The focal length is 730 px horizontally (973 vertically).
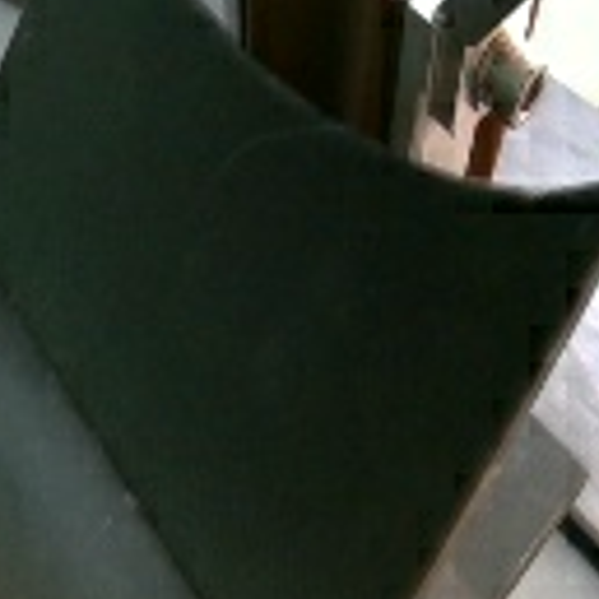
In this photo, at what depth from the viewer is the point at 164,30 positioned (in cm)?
13.1

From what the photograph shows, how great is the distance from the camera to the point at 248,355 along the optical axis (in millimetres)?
116

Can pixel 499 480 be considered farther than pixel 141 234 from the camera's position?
Yes

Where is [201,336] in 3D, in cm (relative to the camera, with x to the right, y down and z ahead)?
(-1.6, 0.5, 12.1)

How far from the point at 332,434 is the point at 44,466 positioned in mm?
45

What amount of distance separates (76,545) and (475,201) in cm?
6.7

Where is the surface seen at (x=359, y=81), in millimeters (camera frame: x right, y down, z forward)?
(10, -27, 120)

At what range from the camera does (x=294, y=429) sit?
111 millimetres

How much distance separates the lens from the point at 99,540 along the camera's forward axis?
0.357 feet

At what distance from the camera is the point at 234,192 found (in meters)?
0.120

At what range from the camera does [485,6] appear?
0.105m

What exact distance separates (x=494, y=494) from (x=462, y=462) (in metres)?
0.088

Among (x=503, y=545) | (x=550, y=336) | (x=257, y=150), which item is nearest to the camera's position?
(x=550, y=336)

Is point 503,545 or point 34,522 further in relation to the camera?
point 503,545

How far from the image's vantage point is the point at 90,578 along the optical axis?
102mm

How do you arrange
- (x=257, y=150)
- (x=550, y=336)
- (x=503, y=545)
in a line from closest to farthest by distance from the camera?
1. (x=550, y=336)
2. (x=257, y=150)
3. (x=503, y=545)

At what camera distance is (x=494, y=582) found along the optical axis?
170 mm

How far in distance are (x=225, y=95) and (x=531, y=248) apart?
5.5 centimetres

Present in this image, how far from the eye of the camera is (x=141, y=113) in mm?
132

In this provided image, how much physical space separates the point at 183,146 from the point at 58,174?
0.032 metres

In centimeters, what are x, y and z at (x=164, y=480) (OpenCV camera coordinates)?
(-2.2, 2.3, 12.2)

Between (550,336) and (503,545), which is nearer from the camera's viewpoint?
(550,336)
